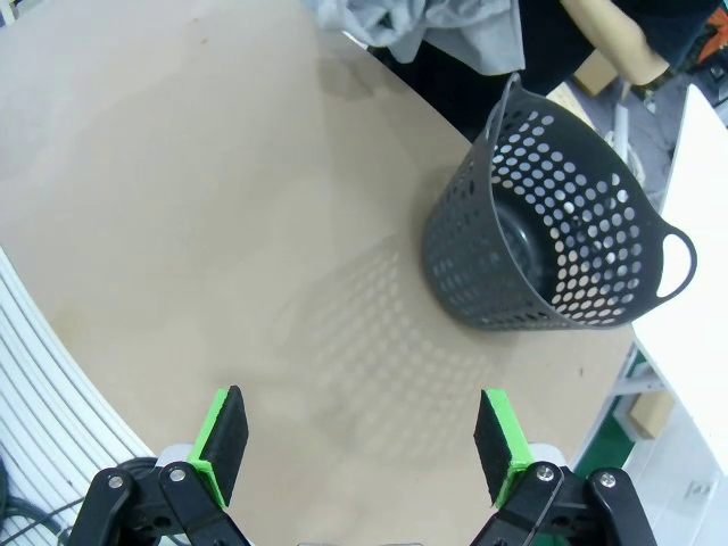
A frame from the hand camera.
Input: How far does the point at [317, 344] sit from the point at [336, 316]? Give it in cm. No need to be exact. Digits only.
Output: 4
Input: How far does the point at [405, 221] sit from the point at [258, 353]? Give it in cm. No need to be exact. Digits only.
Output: 25
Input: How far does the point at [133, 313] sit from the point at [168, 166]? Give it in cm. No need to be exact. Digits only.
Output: 18
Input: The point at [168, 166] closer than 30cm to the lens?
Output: No
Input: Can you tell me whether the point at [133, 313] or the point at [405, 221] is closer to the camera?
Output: point at [133, 313]
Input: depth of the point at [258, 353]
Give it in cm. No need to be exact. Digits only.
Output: 44
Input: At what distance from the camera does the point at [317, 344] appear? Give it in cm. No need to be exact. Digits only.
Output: 46
